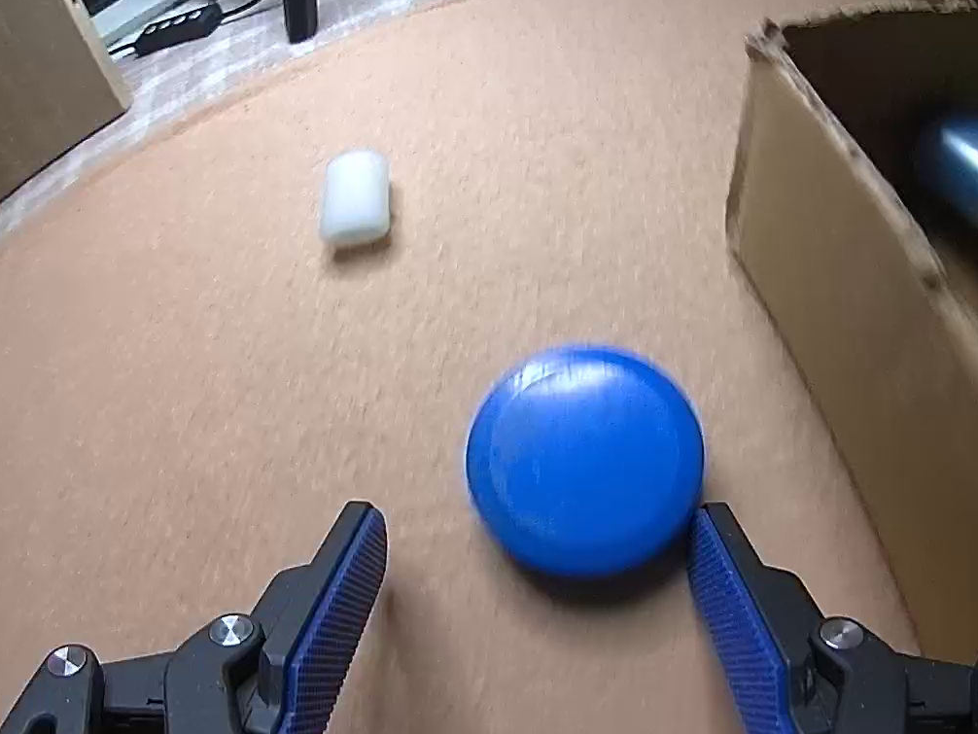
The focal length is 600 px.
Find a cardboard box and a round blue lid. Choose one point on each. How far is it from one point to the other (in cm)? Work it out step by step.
Cardboard box: pixel (895, 309), depth ~ 8.2 cm
Round blue lid: pixel (587, 445), depth ~ 12.3 cm
Offset in the image plane ~ 5.3 cm
Depth offset = 12.3 - 8.2 = 4.1 cm
Distance = sqrt(offset in the image plane**2 + depth offset**2) = sqrt(5.3**2 + 4.1**2) = 6.7 cm
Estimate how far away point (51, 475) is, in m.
0.15
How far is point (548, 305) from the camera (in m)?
0.16
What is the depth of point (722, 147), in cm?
17.4
